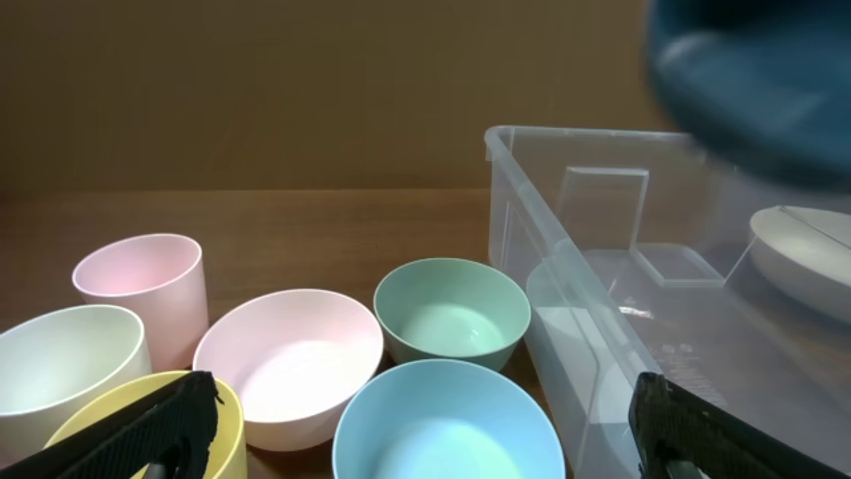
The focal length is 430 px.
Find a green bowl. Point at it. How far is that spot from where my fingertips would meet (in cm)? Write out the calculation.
Where the fingertips would meet: at (422, 393), depth ≈ 9.5 cm
Green bowl: at (454, 313), depth ≈ 38.2 cm
Ahead = object depth − fingertip depth = 38.2 − 9.5 = 28.7 cm
Right of the fingertips ≈ 2.5 cm
Down from the fingertips ≈ 3.0 cm
Total distance = √(ahead² + right² + down²) = √(28.7² + 2.5² + 3.0²) = 29.0 cm
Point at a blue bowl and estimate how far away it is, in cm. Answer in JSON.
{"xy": [442, 421], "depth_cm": 27.8}
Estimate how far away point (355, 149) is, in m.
0.586
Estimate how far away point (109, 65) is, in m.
0.498
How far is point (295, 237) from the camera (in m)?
0.488
